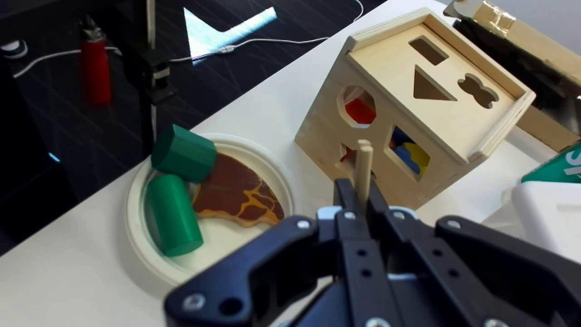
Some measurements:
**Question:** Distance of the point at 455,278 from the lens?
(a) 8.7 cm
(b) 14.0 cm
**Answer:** a

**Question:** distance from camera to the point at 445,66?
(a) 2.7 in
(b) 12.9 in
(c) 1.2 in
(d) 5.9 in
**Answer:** b

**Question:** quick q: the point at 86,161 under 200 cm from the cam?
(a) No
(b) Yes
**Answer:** b

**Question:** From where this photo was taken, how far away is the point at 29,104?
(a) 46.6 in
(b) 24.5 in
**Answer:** a

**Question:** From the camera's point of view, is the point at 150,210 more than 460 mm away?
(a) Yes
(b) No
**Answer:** b

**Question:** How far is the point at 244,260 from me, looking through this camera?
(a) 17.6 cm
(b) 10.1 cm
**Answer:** b

